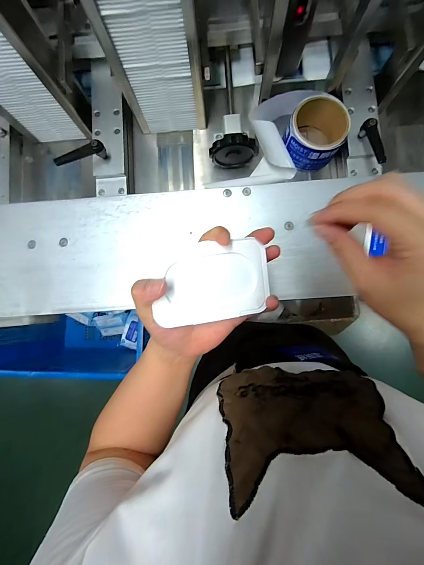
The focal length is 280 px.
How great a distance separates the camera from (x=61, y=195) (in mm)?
490

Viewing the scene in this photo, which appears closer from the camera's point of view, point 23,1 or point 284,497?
point 284,497

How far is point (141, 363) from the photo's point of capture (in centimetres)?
31.9

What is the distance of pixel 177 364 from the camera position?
0.301 m

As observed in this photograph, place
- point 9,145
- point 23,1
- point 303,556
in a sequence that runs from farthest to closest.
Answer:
point 9,145, point 23,1, point 303,556

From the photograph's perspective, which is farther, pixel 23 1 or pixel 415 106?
pixel 415 106

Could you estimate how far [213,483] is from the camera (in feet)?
0.656

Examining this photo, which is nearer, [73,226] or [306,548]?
[306,548]

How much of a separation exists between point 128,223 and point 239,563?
40.1 centimetres

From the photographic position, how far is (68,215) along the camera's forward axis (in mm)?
436

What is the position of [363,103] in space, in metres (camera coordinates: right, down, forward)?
(0.236, -0.279, 0.441)

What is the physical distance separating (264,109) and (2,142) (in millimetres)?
436

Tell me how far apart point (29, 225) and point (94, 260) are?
0.383 feet

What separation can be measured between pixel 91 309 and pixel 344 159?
0.459 meters

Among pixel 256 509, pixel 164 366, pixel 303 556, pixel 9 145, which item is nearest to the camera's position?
pixel 303 556

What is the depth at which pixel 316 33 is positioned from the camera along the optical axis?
0.452m

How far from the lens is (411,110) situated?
507 mm

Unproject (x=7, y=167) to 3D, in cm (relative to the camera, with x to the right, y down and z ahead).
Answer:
(-34.2, -19.2, 47.4)

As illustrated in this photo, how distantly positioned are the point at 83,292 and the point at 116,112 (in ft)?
0.957

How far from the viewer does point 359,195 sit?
193 millimetres

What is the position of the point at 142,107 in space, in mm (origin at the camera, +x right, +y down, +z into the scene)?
(-108, -273, 442)

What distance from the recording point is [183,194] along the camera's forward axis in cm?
44.3

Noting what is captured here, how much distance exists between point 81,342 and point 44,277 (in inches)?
39.82
